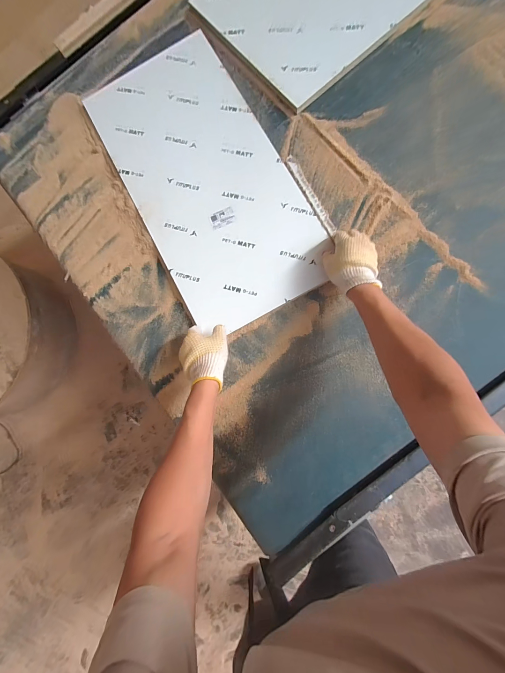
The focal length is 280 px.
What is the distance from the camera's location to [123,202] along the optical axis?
2.209 ft

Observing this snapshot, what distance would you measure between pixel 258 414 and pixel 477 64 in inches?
36.01

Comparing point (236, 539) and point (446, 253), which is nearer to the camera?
point (446, 253)

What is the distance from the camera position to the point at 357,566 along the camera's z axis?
1.879ft

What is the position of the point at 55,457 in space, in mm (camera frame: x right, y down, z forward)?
(-1029, 633, 1445)

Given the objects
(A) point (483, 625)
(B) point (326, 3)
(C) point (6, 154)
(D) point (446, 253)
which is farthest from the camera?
(C) point (6, 154)

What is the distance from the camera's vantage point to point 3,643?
1.304m

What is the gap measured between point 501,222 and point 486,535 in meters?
0.641

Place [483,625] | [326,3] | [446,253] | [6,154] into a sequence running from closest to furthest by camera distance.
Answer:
1. [483,625]
2. [446,253]
3. [326,3]
4. [6,154]

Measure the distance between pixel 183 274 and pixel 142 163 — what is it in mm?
298

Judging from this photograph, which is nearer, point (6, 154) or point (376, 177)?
point (376, 177)

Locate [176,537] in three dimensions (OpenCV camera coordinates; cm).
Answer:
(-9.1, 24.0, 33.2)

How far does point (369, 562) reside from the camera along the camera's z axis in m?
0.583

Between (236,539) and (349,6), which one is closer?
(349,6)

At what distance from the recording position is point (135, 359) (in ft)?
2.125

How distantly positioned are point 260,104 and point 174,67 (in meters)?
0.242

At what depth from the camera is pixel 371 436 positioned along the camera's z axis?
0.573m

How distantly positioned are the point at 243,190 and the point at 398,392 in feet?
1.752

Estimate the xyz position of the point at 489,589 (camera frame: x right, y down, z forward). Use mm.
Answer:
(161, 172, 188)

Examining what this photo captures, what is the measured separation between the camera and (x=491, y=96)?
606 mm

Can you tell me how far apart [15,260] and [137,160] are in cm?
114.2

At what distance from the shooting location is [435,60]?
0.634m

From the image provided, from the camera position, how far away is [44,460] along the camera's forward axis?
1433 millimetres
